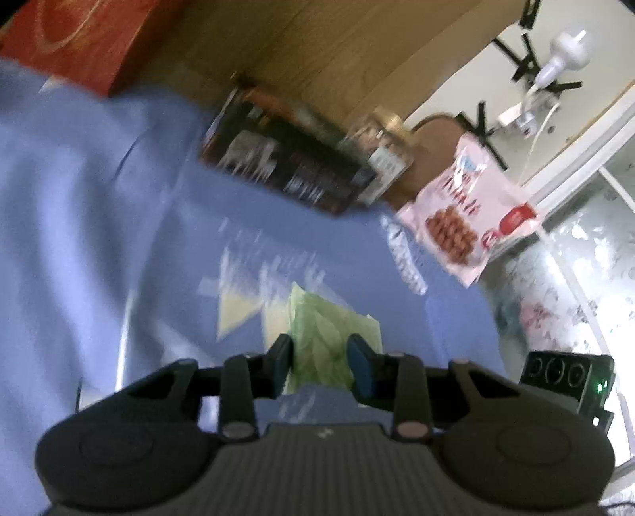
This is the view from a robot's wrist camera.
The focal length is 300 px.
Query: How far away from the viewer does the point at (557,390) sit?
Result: About 15.2 centimetres
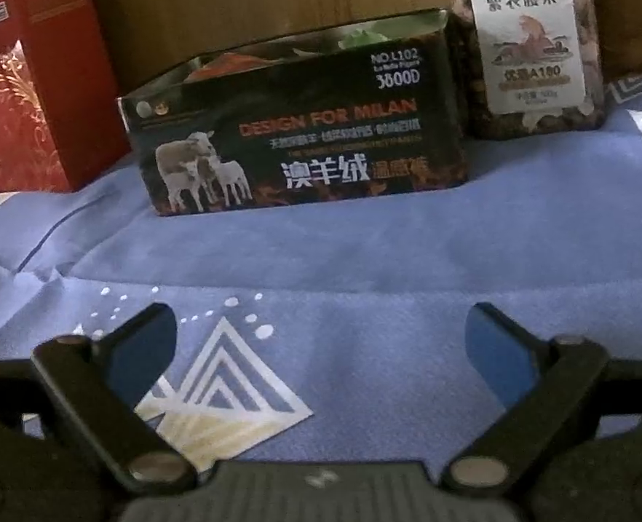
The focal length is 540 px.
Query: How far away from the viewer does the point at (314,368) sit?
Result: About 18.8 centimetres
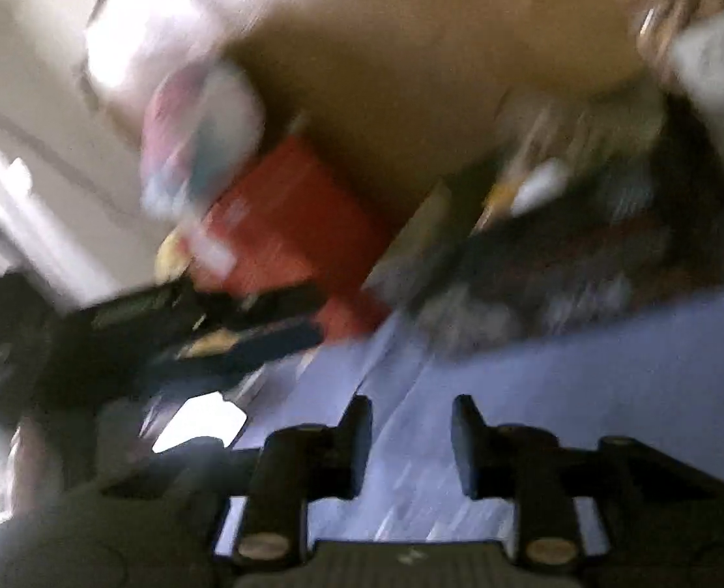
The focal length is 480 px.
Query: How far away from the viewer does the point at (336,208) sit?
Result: About 46.9 centimetres
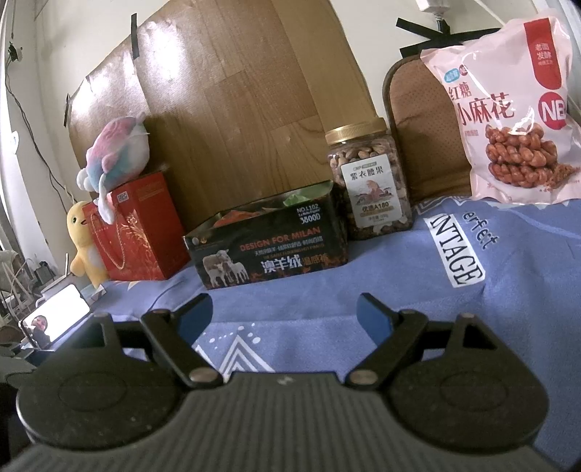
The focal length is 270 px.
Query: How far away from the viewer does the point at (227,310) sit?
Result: About 28.5 centimetres
